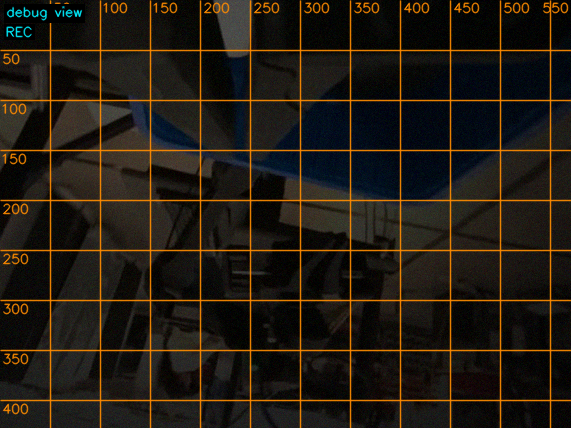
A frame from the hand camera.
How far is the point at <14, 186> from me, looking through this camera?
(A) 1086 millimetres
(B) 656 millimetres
(B)
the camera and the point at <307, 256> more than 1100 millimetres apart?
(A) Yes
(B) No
(B)
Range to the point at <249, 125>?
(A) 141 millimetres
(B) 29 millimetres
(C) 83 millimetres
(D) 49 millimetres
(C)
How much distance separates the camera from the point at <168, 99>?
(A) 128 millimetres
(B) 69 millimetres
(B)
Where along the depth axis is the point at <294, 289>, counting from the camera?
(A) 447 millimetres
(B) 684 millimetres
(A)
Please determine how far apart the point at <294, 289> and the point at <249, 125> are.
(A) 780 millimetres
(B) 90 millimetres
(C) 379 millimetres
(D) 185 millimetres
(C)
